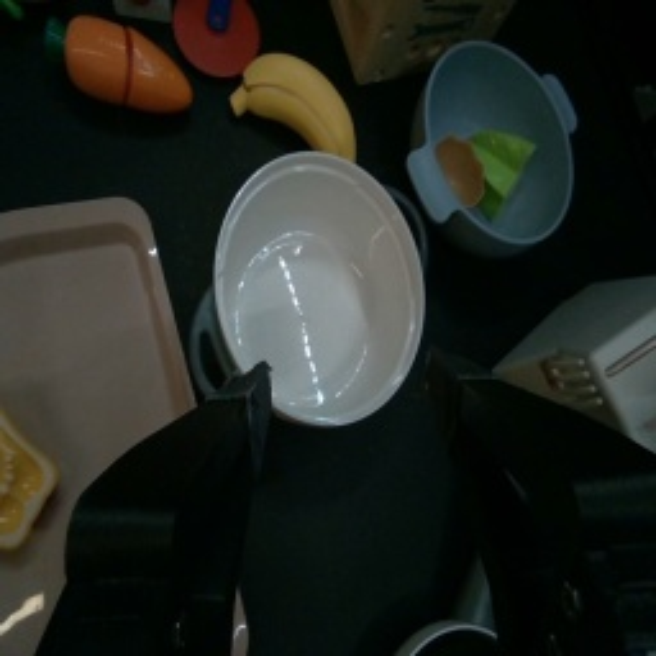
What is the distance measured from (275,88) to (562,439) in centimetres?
31.0

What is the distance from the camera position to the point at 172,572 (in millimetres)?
71

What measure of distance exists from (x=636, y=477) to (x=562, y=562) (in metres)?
0.018

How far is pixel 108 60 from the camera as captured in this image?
27.9 centimetres

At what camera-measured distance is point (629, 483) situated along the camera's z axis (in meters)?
0.071

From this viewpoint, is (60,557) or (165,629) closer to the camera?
(165,629)

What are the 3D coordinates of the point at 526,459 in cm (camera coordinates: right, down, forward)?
(4.3, 2.1, 8.6)

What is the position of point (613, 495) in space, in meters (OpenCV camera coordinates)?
(0.051, 0.022, 0.071)

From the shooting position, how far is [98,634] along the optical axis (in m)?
0.065

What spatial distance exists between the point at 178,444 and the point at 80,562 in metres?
0.026

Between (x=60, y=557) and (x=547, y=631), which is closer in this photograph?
(x=547, y=631)

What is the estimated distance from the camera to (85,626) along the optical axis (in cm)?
6.6

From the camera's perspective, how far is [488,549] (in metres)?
0.107

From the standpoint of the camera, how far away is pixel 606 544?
70 millimetres

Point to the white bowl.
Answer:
[313,283]

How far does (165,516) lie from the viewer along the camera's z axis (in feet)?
0.233

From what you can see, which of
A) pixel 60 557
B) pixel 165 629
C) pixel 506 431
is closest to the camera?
pixel 165 629
